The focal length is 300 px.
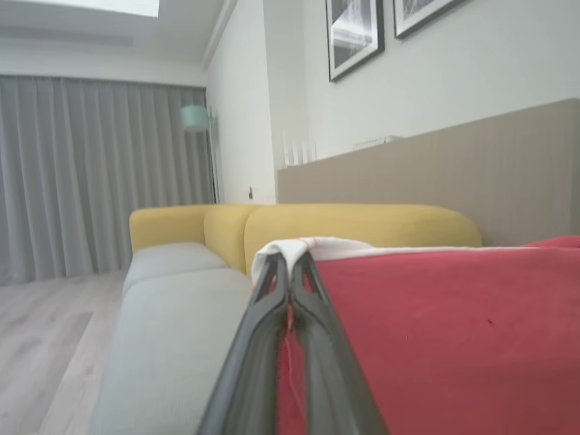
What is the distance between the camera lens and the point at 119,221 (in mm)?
3308

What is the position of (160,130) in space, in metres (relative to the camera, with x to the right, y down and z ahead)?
(-1.529, -1.032, 3.491)

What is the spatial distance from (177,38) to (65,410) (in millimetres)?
3368

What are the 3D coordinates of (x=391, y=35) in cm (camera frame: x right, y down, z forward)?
(44.9, -80.3, 132.1)

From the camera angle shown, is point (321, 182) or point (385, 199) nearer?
point (385, 199)

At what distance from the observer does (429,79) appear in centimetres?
116.8

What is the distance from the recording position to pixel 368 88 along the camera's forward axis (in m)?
1.483

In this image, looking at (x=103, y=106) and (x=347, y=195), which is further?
(x=103, y=106)

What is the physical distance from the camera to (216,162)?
3.492 meters

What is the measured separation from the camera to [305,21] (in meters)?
1.986

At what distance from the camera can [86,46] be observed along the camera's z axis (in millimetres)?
3082

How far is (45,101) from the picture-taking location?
2959 mm

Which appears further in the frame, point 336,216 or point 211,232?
point 211,232

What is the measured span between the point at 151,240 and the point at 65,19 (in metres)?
2.144

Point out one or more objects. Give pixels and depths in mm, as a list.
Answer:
- yellow backrest (360, 224): 761 mm

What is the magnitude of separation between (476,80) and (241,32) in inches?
75.45

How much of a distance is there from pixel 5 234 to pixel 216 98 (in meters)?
2.579

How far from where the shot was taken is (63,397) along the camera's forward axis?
3.528 feet
